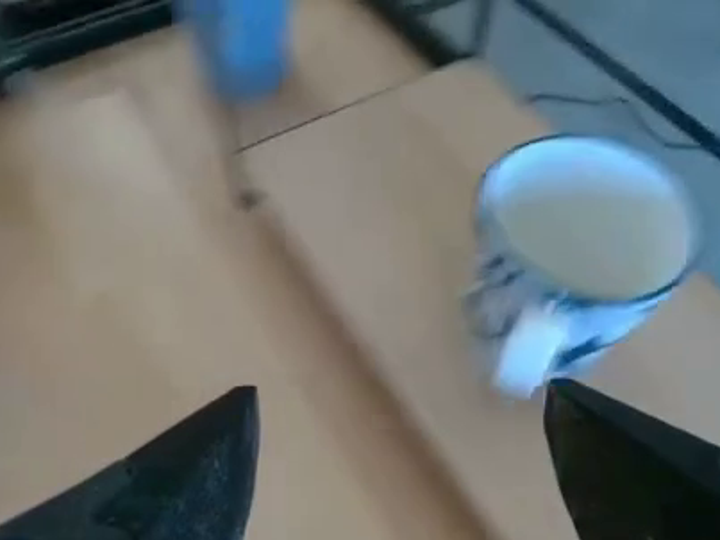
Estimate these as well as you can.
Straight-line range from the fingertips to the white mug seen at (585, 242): 15 centimeters.
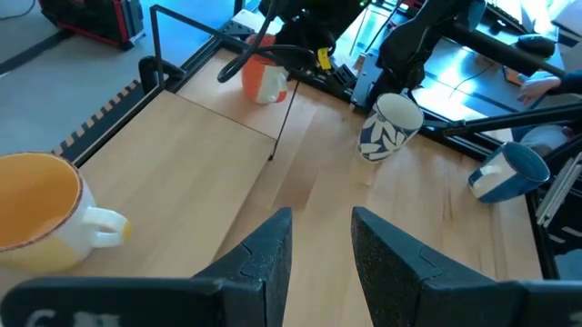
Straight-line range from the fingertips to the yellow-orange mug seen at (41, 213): 28 centimeters.
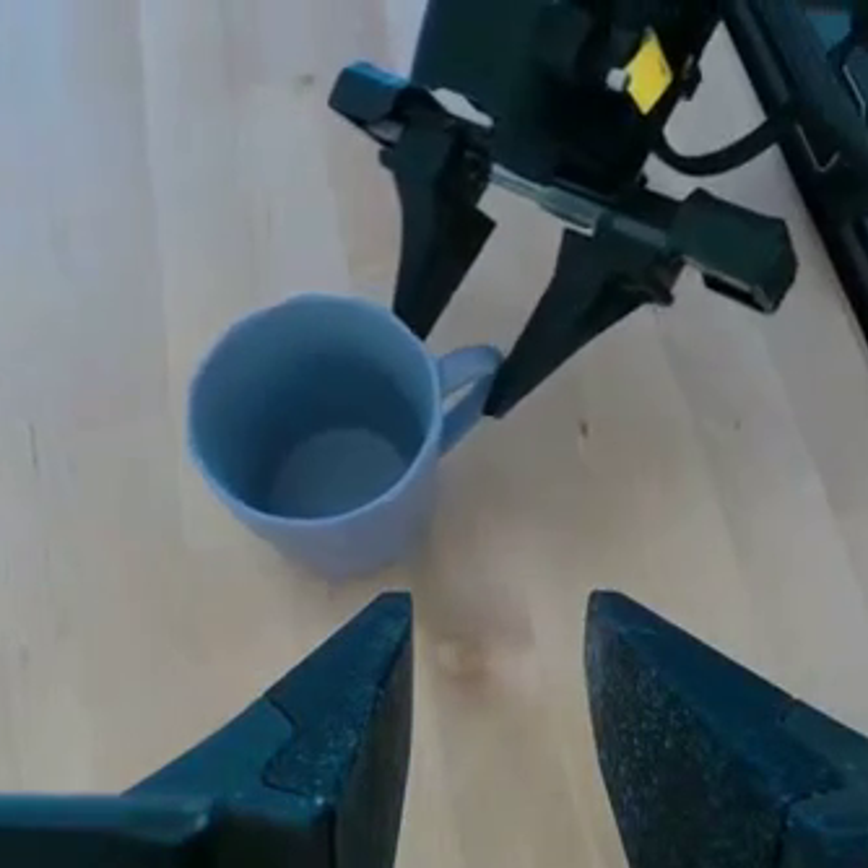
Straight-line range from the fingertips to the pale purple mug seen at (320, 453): 27 centimeters.
